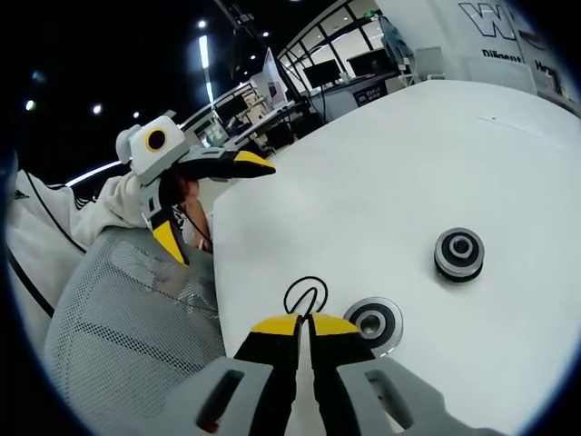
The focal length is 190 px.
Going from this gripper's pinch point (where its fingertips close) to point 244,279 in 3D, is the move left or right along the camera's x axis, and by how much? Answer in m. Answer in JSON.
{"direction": "left", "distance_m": 0.070}

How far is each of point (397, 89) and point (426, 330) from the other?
246.7 cm

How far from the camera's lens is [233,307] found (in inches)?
7.62

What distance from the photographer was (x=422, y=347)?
8.6cm

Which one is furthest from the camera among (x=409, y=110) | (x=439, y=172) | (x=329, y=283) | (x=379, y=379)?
(x=409, y=110)

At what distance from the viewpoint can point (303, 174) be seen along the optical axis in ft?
1.155

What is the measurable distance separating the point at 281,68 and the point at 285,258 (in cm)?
76.4

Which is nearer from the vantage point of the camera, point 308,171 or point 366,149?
point 366,149

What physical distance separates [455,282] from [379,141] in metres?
0.293

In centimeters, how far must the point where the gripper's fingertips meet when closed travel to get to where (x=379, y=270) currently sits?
7.0

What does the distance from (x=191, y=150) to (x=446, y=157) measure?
1.126ft

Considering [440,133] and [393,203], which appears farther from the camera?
[440,133]

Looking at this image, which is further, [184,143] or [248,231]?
[248,231]

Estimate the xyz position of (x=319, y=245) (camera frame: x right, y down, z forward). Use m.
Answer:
(0.021, 0.023, 0.202)

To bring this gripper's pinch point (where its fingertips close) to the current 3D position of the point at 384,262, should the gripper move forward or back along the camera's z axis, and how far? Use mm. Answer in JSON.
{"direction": "forward", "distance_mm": 24}

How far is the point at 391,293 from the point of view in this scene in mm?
126

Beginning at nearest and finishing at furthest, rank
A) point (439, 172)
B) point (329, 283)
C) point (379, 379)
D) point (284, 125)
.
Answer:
point (379, 379)
point (329, 283)
point (439, 172)
point (284, 125)

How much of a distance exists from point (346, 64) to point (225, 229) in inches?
168.31

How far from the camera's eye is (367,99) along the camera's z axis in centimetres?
171.0

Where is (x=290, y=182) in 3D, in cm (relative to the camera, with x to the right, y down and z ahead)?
(-1.6, -7.8, 35.6)

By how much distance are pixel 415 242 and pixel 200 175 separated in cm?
24.8

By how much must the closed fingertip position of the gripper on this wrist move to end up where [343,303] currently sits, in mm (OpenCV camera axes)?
(31, 2, 16)

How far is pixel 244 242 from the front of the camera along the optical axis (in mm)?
280

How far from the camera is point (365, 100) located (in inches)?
67.37

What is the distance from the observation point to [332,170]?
31.3cm

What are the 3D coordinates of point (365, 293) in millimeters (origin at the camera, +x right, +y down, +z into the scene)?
(52, 55, 138)

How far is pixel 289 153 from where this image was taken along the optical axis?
51.2 cm
